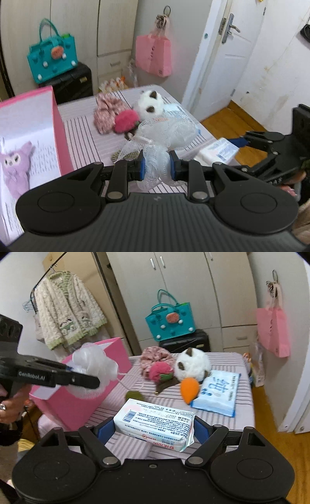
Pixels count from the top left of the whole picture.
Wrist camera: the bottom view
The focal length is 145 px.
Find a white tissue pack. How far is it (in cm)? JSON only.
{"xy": [155, 424], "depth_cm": 12.5}
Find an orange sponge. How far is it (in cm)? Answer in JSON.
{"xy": [189, 390], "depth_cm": 26.8}
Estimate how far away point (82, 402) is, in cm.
30.6
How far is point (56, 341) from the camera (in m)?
0.81
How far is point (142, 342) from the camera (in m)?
1.19
